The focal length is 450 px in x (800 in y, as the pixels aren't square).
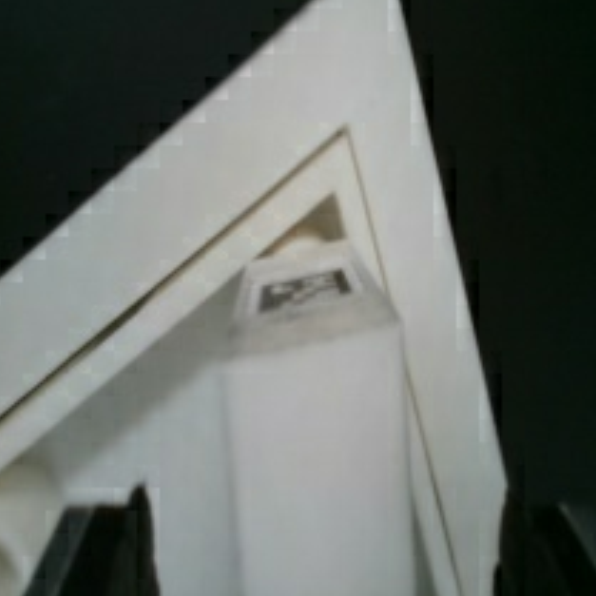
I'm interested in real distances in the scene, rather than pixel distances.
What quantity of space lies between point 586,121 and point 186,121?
138mm

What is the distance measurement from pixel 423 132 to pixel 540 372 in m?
0.078

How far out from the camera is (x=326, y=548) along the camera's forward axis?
0.081m

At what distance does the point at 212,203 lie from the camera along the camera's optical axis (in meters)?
0.137

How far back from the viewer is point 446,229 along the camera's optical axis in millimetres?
139

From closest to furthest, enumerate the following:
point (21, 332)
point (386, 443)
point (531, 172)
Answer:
point (386, 443), point (21, 332), point (531, 172)

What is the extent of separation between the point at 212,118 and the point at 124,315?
0.045 metres

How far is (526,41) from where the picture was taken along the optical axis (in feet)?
0.514

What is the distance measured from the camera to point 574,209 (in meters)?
0.164

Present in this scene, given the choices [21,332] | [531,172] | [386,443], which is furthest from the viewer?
[531,172]

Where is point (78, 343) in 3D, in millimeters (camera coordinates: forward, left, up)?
(142, 69, -8)

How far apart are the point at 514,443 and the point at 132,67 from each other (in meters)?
0.161

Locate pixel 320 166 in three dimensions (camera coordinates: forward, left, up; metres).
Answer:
(0.136, -0.007, 0.022)

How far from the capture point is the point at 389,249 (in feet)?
0.456

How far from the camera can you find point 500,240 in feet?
0.541

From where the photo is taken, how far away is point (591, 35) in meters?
0.157

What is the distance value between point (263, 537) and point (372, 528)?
0.019 metres

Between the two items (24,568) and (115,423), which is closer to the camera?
(24,568)

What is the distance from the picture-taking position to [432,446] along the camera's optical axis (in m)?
0.146

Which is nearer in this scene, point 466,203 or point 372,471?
point 372,471

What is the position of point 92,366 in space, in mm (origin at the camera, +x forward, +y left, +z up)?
(143, 65, -12)

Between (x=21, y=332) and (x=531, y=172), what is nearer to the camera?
(x=21, y=332)

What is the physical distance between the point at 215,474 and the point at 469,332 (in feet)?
0.317
